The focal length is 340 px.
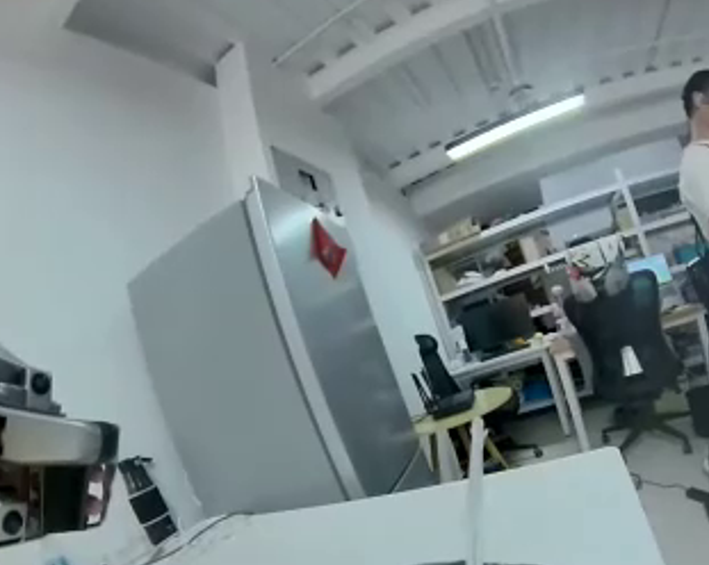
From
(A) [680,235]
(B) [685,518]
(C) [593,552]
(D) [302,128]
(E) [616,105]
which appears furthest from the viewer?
(E) [616,105]

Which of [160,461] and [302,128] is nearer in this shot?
[160,461]

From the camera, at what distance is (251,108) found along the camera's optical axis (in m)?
1.840

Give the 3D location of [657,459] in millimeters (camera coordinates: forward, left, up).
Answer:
(1163, -1550, -849)

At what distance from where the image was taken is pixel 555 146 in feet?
10.884

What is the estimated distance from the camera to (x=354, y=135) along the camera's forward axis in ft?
10.555

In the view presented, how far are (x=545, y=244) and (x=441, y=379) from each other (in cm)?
177.3

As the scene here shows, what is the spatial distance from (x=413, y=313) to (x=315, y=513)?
2.383 meters

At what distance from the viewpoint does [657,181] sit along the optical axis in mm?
2441

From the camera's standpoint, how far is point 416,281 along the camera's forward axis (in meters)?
3.343

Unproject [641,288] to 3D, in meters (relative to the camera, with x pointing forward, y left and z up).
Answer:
(1.317, -1.346, 0.061)

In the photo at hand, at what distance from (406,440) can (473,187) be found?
10.989 ft

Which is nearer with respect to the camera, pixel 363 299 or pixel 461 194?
pixel 363 299

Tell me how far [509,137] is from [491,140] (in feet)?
3.405

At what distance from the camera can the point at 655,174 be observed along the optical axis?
233.4 centimetres

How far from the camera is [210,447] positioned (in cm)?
91.9

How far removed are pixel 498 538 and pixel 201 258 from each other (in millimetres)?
938

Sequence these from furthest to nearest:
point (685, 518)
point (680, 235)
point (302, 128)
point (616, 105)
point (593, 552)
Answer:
point (616, 105) > point (680, 235) > point (302, 128) > point (685, 518) > point (593, 552)

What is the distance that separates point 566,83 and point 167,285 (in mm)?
3466

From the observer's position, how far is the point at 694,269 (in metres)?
0.938

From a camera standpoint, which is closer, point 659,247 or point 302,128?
point 302,128

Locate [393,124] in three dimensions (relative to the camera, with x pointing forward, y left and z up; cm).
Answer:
(316.1, -28.2, 141.4)

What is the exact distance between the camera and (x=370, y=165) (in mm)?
3623
